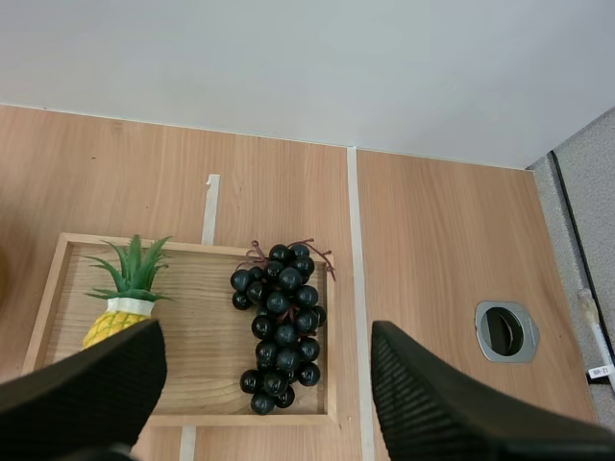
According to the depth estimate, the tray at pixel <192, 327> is 35 centimeters from the camera.
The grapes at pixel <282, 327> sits 32 centimeters from the camera.
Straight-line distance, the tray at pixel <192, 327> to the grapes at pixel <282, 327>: 9 centimeters.
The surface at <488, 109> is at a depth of 41 centimeters.
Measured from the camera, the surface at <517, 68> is 35 centimeters away.
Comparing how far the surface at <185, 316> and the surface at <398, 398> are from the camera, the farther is the surface at <185, 316>.
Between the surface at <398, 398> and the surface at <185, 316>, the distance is 30 centimeters.
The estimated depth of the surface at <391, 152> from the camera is 49 centimeters.
